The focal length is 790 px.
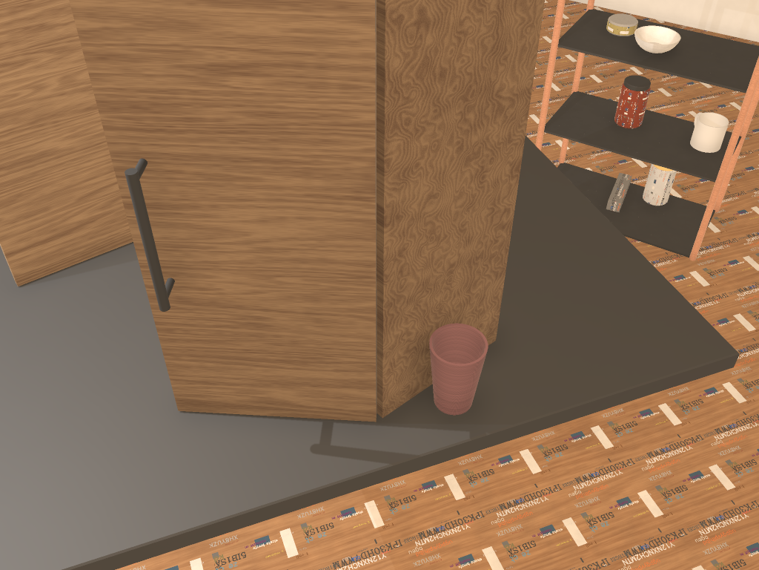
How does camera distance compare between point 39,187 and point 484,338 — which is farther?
point 39,187

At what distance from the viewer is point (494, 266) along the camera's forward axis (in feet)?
3.082

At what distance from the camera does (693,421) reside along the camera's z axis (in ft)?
6.436

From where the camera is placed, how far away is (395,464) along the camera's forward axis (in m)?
0.902

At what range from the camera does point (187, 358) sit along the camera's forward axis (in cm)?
88.8

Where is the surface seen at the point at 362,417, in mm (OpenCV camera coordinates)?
(-20, 157, 938)

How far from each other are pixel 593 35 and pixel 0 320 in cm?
183.9

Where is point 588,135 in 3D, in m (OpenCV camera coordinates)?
(0.638, -0.456, 2.415)

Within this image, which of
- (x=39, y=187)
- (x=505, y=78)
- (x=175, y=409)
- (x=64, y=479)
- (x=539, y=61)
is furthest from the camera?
(x=539, y=61)

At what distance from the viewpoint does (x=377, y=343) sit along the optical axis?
34.36 inches

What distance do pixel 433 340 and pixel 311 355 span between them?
14.6cm

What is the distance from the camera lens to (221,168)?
71.2 centimetres

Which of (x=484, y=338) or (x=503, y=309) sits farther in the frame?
(x=503, y=309)

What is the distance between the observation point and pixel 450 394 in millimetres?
923

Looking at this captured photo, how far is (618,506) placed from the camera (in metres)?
1.782

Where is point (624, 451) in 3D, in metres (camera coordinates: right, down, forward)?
(0.587, 0.399, 1.894)

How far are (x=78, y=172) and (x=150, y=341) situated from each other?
253mm

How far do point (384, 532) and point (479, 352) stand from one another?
93.5 cm

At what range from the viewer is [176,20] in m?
0.621

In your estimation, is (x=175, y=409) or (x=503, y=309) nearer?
(x=175, y=409)

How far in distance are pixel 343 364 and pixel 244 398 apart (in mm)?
136

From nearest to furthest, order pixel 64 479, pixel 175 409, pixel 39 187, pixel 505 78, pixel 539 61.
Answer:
pixel 505 78, pixel 64 479, pixel 175 409, pixel 39 187, pixel 539 61

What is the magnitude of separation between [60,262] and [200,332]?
0.394 m
